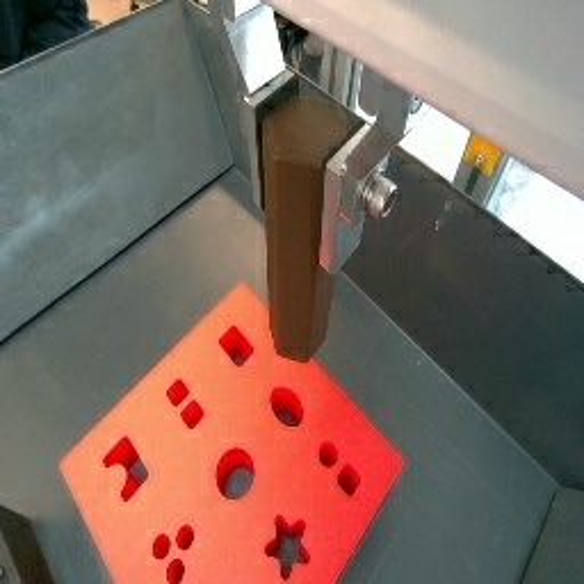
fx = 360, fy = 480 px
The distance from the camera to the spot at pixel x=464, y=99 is 2.6 inches.
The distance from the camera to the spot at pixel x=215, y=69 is 20.2 inches.
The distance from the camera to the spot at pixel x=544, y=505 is 14.4 inches.
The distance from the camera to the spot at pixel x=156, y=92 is 20.0 inches.
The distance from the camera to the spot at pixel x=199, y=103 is 21.2 inches.
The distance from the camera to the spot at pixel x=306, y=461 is 13.0 inches.
